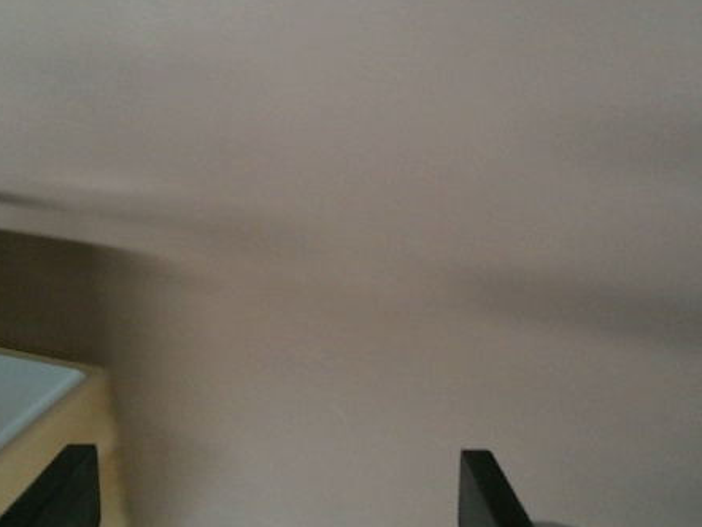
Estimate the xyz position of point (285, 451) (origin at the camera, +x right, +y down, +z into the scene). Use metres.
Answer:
(-0.051, 0.144, 0.473)

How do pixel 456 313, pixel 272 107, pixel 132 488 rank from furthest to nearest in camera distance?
pixel 132 488 > pixel 456 313 > pixel 272 107

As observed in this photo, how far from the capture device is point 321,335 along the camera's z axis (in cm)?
42.6

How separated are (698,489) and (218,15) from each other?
0.42 meters

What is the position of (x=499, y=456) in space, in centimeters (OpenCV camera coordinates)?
(10.1, 13.2, 42.9)

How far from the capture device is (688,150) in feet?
1.08

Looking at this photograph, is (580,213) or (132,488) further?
(132,488)

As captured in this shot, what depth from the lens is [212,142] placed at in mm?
390

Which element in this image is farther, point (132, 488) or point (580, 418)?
point (132, 488)

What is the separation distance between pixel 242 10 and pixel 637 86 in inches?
8.79

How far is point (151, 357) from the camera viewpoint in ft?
1.54

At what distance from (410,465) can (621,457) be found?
5.52 inches

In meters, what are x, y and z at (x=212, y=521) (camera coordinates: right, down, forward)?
(-0.118, 0.218, 0.521)

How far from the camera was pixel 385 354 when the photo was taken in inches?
16.52

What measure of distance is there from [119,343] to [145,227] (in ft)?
0.34

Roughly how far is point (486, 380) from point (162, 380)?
9.63 inches

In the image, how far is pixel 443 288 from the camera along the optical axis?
39.1 centimetres

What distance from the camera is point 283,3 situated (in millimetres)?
346

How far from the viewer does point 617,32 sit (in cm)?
31.4

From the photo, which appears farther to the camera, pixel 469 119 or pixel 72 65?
pixel 72 65

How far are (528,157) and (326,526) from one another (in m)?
0.33

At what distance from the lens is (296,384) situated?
1.465 feet

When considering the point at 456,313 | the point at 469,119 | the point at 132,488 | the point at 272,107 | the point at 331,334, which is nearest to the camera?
the point at 469,119
